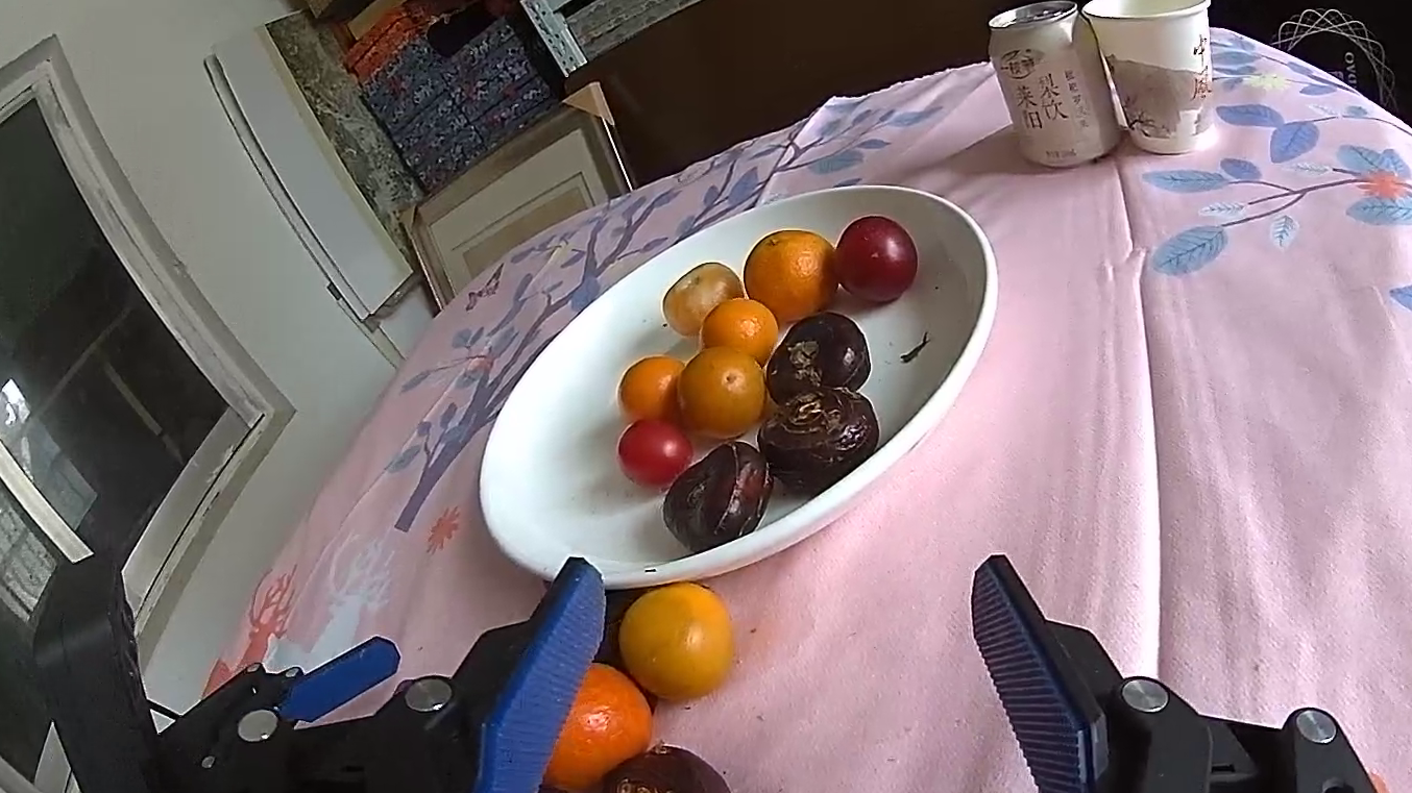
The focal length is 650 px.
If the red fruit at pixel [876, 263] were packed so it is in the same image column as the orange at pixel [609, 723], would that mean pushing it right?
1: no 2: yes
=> 1: no
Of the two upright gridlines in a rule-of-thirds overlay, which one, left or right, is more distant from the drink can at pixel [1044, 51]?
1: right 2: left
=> 2: left
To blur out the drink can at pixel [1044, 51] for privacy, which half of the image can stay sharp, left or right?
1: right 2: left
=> 2: left
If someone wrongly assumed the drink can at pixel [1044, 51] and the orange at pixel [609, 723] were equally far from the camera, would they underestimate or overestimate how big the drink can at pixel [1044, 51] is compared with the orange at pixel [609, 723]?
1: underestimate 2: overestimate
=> 1: underestimate
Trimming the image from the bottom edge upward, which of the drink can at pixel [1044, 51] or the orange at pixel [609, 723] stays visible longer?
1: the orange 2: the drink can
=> 2: the drink can
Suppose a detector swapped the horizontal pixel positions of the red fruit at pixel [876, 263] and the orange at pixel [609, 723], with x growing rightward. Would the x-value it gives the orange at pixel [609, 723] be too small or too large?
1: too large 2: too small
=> 1: too large
